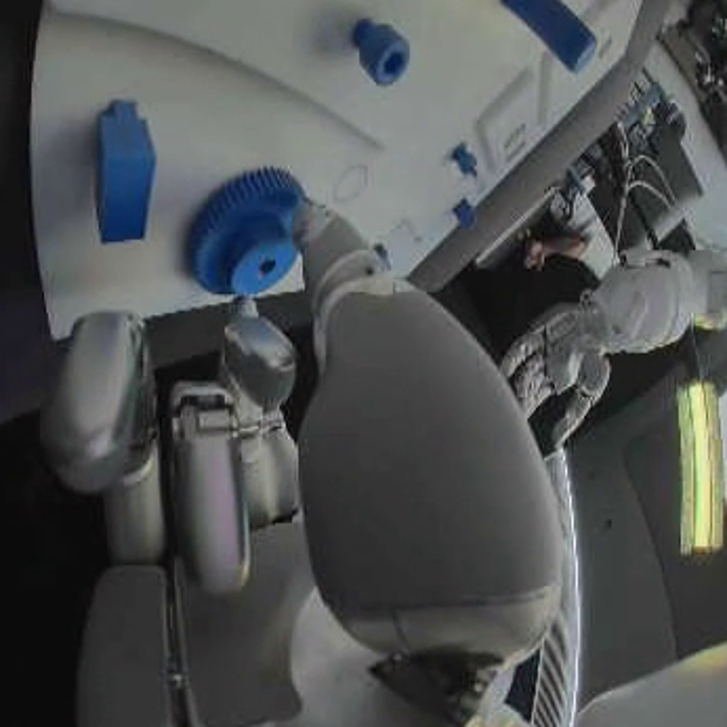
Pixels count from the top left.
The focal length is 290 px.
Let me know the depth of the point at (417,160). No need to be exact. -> 7 inches
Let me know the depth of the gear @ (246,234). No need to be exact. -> 4 inches
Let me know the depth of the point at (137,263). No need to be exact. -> 4 inches
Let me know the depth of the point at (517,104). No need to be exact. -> 6 inches
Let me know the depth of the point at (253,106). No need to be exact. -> 3 inches
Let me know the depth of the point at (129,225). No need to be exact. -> 2 inches
